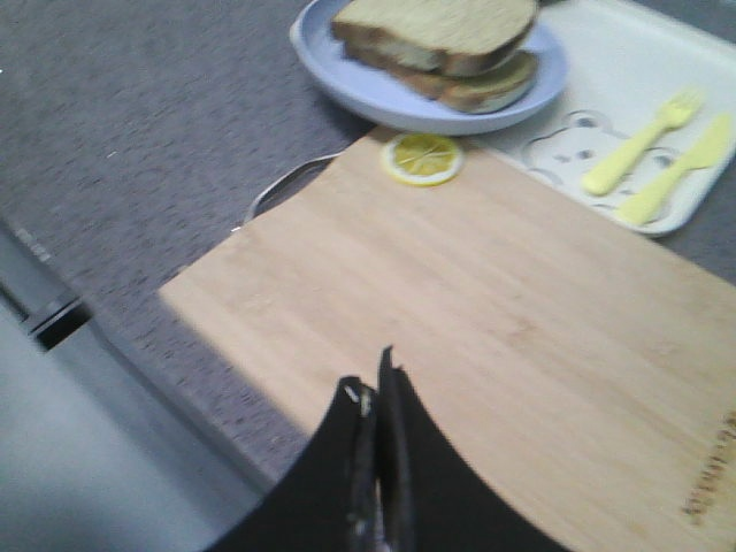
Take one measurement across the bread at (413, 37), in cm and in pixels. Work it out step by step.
Real size ≈ 14.8 cm
Edge pixels: (335, 37), (524, 37)
Size in the image = 524 − 335 = 189 px
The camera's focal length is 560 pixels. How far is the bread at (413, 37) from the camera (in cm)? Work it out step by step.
Depth = focal length × real size ÷ size in the image = 560 × 14.8 ÷ 189 = 43.9 cm
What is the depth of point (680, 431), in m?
0.30
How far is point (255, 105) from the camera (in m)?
0.48
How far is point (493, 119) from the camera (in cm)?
41.4
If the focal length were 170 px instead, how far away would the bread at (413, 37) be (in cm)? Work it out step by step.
Depth = focal length × real size ÷ size in the image = 170 × 14.8 ÷ 189 = 13.3 cm
